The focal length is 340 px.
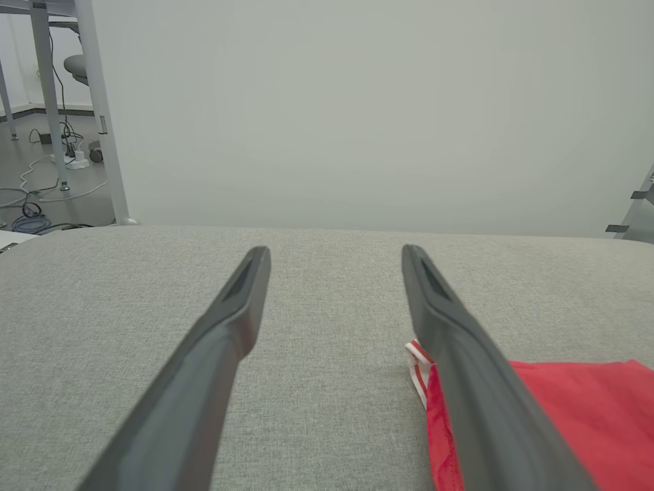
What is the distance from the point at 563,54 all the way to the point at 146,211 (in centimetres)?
88.2

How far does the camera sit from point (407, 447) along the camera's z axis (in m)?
0.221

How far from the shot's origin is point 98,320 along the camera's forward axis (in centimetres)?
28.8

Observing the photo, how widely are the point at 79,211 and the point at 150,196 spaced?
2.725 feet

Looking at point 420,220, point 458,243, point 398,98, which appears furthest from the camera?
point 420,220

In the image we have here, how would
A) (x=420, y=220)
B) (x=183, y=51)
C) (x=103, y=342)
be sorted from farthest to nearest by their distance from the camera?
(x=420, y=220)
(x=183, y=51)
(x=103, y=342)

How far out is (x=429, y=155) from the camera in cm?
68.0

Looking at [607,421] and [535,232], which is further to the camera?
[535,232]

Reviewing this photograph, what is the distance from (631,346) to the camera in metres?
0.320

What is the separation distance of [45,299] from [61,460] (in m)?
0.179

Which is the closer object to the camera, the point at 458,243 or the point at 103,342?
the point at 103,342

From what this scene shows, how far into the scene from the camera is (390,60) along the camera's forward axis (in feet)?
1.899

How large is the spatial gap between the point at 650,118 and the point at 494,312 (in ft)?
2.277

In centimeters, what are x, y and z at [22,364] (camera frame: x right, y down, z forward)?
(-23.5, 9.2, 24.5)

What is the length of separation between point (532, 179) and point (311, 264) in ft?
1.974

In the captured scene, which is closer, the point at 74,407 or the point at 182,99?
the point at 74,407

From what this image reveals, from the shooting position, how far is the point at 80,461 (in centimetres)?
19.5

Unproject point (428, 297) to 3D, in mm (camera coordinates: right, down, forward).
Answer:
(26, 13, 86)

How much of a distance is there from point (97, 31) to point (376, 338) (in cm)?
65.5

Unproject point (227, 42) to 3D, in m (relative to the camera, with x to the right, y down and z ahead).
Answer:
(-0.169, -0.347, 0.546)

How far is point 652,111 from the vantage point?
66.4cm

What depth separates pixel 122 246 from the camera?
40.1 centimetres

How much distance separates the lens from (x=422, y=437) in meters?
0.228
